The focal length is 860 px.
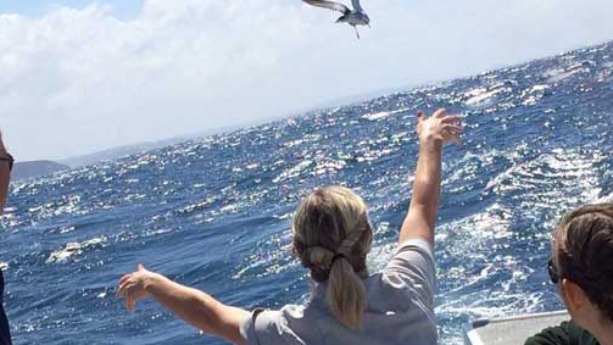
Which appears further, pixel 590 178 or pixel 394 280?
pixel 590 178

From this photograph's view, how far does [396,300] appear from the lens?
2.35 metres

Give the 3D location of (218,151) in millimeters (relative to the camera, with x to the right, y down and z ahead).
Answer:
(-5990, -1413, 58800)

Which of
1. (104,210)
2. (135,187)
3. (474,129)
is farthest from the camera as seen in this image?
(135,187)

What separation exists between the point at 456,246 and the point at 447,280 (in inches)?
64.1

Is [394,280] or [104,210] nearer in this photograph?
[394,280]

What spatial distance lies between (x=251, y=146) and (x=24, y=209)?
1406 centimetres

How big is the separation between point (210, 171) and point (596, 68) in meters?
18.7

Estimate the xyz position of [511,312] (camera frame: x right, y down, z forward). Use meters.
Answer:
(2.04, 1.40, 8.63)

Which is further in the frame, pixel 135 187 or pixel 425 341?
pixel 135 187

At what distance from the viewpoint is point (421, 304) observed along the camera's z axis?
2393 mm

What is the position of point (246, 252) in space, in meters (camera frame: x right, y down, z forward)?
(-1.07, 1.44, 15.40)

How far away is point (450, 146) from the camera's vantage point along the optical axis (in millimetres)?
23631

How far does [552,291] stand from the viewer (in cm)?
887

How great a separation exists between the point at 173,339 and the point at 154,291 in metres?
8.17

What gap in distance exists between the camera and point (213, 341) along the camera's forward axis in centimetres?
1003

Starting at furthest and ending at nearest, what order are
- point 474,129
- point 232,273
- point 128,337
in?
point 474,129 > point 232,273 > point 128,337

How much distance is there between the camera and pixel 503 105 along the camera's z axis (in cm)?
3512

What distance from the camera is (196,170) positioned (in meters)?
44.8

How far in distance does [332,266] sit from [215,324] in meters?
0.51

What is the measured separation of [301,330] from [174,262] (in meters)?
14.8

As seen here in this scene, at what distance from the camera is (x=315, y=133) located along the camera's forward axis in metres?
51.0

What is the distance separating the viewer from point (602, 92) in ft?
91.0
